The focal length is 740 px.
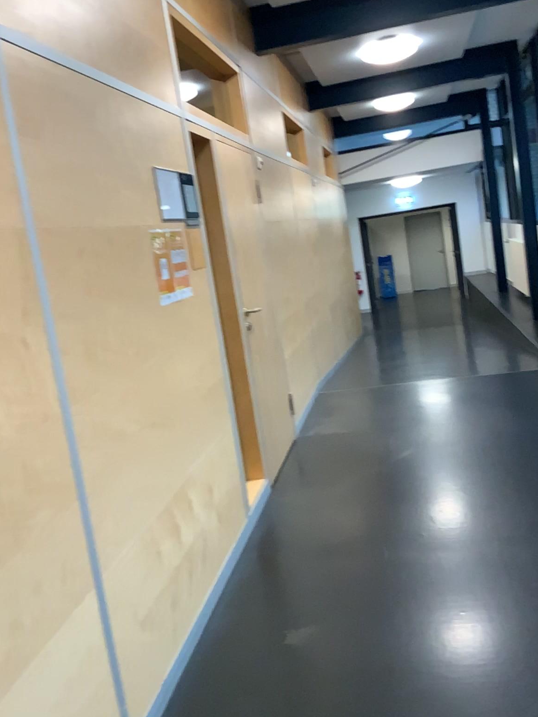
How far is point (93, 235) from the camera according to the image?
2.39 meters

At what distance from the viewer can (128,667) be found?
2.28 m

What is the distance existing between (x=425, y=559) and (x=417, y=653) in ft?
2.23

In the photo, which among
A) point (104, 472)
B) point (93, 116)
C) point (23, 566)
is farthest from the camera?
point (93, 116)

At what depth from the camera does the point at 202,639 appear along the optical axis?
9.11ft

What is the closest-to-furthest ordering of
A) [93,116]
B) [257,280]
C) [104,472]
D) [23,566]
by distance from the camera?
[23,566]
[104,472]
[93,116]
[257,280]

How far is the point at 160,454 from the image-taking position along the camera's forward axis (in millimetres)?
2752

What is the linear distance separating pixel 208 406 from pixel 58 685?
1752 millimetres

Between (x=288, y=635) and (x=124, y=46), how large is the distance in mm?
2300

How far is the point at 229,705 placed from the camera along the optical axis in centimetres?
236

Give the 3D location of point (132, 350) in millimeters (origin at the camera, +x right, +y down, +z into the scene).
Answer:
(-479, -30, 2605)

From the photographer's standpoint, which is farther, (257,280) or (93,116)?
(257,280)

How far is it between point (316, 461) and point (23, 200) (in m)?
3.03

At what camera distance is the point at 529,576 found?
2.83m

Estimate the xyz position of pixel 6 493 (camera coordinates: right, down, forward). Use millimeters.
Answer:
(-603, 309, 1732)

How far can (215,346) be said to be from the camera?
148 inches

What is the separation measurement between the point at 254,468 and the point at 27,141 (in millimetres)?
2703

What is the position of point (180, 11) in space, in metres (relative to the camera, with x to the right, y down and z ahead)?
(-0.46, -1.81, 3.81)

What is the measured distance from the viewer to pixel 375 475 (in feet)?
13.8

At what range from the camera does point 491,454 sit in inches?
166

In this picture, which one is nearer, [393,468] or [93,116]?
[93,116]

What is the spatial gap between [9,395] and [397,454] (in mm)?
3081
